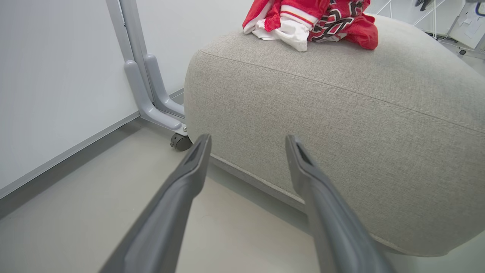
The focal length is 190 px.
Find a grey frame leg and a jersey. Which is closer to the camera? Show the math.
Grey frame leg: at (138, 88), depth ~ 55.9 cm
Jersey: at (333, 22), depth ~ 27.8 cm
Compare the depths: 27.8 < 55.9
Answer: jersey
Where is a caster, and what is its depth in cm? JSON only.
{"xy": [180, 141], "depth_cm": 56.1}
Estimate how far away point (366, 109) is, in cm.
23.3
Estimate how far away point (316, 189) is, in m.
0.072
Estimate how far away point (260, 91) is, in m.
0.288
